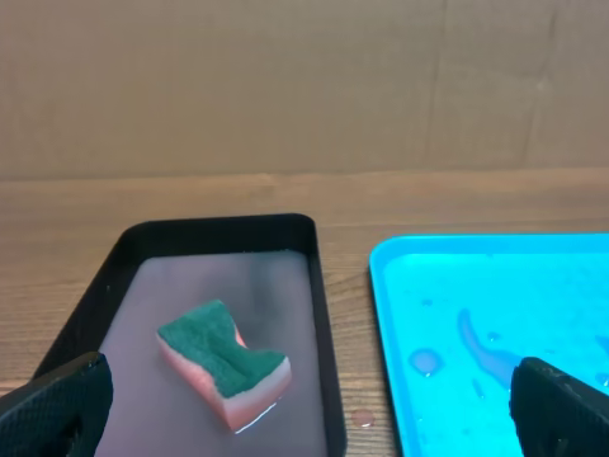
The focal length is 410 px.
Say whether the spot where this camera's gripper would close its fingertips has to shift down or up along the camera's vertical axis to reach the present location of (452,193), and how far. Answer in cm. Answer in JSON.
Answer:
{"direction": "up", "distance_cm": 8.0}

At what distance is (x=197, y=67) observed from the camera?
0.55 metres

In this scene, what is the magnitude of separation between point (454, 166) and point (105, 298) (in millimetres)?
493

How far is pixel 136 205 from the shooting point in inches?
21.39

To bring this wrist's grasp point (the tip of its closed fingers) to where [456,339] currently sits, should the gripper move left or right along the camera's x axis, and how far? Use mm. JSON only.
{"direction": "right", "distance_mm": 117}

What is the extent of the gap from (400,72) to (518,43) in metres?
0.15

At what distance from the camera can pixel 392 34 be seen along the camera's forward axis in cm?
52.3

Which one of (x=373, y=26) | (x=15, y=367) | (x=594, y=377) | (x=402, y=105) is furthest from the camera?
(x=402, y=105)

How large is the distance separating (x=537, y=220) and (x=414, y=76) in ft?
0.79

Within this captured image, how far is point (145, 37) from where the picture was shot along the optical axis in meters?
0.53

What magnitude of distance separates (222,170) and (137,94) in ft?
0.50

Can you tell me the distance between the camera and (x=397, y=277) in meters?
0.39

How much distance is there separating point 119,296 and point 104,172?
31.8 centimetres

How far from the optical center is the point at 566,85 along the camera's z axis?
549 mm

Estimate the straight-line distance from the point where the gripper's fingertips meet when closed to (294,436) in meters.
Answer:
0.18

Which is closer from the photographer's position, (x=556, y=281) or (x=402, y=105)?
(x=556, y=281)

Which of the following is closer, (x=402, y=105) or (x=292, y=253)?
(x=292, y=253)

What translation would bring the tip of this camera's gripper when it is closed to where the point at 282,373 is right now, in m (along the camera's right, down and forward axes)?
(-0.015, 0.062, 0.176)

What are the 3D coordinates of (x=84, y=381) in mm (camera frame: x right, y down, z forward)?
(-45, 31, 85)

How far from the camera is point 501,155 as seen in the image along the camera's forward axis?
1.962 feet

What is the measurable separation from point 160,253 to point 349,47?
1.138ft

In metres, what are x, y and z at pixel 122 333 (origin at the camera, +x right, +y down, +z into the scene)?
(-0.148, 0.085, 0.337)

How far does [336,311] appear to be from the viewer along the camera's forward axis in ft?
1.16

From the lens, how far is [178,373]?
299 millimetres

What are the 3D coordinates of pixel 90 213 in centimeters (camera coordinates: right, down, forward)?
(-27.2, -1.8, 52.7)

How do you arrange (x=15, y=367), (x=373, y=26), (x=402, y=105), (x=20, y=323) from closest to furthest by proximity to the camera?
(x=15, y=367) → (x=20, y=323) → (x=373, y=26) → (x=402, y=105)

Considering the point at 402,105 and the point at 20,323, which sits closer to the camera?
the point at 20,323
